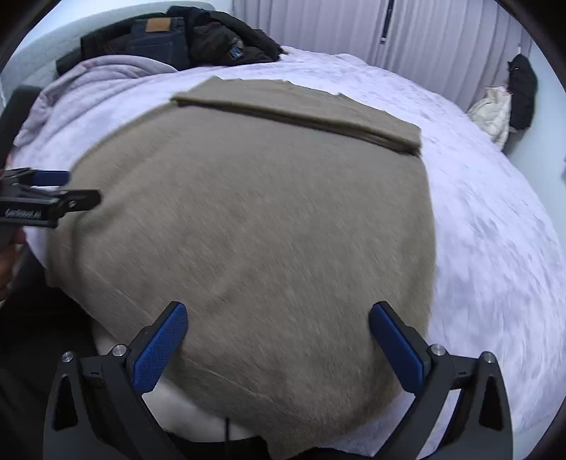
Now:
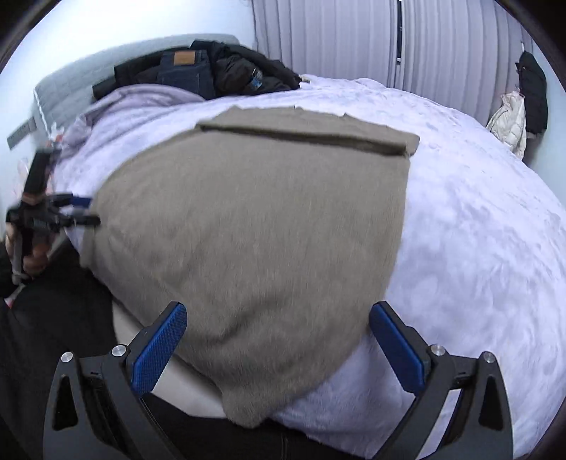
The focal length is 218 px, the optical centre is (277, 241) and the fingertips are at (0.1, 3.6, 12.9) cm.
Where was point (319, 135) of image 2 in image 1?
[325, 121]
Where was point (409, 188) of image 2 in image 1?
[433, 200]
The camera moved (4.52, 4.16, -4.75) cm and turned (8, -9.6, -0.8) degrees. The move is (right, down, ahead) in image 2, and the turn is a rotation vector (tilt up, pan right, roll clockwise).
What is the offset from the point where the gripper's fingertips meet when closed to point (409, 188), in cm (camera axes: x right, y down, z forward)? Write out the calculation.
In image 1: (433, 200)
Lens distortion: too large to triangulate
Depth by eye ≈ 20.8 cm
Right of the camera ≈ 14.9 cm
Down from the camera ≈ -5.9 cm
Offset = (right, down, depth) - fingertips = (14.9, -5.9, 20.8) - (0.1, 3.6, 12.9) = (14.8, -9.5, 7.9) cm
Would the fingertips close on that exact spot? no
